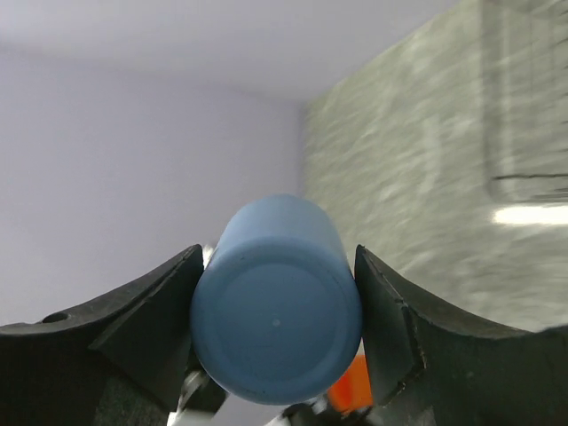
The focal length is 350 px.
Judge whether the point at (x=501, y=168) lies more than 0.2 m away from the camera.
yep
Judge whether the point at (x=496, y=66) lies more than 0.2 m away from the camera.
yep
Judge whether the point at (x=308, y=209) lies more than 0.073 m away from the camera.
yep
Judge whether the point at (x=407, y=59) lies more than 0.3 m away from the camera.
yep
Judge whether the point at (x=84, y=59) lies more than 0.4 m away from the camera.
yep
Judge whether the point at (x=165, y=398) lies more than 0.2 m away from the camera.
nope
